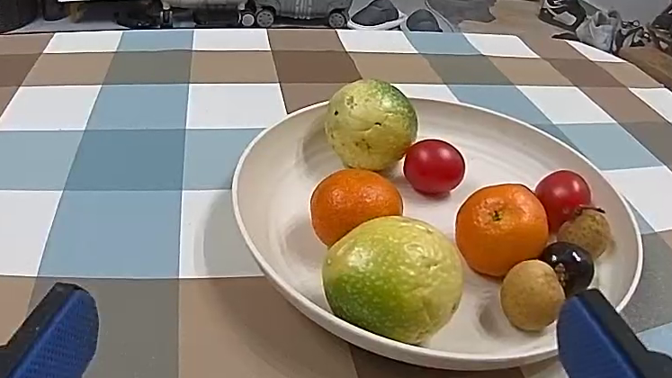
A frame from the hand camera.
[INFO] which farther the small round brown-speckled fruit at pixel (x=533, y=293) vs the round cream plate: the round cream plate
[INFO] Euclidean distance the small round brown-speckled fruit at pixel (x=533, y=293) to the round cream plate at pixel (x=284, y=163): 5.7 in
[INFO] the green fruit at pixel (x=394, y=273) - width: 1.9 in
